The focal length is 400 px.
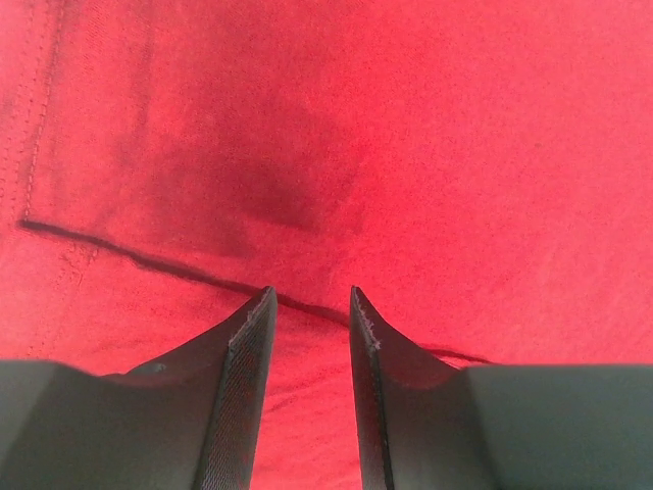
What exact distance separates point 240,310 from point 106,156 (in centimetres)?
6.9

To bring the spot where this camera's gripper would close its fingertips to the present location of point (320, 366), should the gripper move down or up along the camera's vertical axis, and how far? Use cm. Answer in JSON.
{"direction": "down", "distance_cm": 4.2}

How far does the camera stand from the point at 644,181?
0.703ft

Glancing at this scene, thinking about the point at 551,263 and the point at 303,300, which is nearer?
the point at 303,300

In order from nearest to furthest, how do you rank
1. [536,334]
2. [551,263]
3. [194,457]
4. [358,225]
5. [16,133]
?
1. [194,457]
2. [16,133]
3. [358,225]
4. [551,263]
5. [536,334]

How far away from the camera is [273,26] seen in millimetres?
129

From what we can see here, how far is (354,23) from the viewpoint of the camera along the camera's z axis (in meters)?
0.136

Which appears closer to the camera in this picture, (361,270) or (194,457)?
(194,457)

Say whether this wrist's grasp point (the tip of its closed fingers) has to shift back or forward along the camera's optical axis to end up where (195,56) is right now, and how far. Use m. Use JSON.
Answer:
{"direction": "back", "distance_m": 0.024}

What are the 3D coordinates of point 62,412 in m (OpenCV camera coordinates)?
(-0.024, 0.015, 0.036)

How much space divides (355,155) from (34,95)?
10.6 centimetres

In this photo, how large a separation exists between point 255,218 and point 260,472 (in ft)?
0.501

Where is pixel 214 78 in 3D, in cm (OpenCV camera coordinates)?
(-3.7, -5.6, 13.0)

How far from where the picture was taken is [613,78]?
179mm

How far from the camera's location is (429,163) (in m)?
0.169

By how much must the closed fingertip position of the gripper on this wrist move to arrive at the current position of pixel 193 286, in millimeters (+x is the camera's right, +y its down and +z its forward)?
(-47, -2, 9)

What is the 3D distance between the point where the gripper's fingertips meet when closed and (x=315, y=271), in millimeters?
27

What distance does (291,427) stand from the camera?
0.214 m

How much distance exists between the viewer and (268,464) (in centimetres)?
22.2

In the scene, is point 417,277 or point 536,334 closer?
point 417,277

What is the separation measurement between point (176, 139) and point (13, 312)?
0.086 metres

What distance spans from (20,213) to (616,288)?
1.016ft

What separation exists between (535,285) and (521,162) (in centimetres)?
7.8

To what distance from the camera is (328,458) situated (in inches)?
9.39

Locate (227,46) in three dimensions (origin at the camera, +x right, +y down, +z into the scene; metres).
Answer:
(-0.032, -0.065, 0.127)

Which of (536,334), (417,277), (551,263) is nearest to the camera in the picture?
(417,277)

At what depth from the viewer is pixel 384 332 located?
0.329 feet
